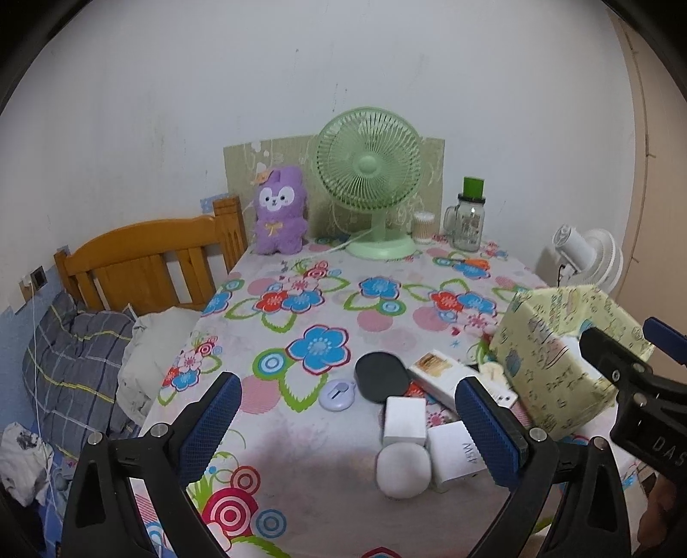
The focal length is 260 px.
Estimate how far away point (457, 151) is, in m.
0.602
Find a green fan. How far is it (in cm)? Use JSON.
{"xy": [369, 171], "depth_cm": 43.6}
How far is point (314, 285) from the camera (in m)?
0.489
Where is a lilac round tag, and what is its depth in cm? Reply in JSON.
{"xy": [338, 395], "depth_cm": 26.6}
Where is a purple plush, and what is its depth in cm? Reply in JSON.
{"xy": [280, 210], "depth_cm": 57.7}
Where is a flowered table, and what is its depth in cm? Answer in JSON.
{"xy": [309, 455], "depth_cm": 21.5}
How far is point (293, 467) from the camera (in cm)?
20.3
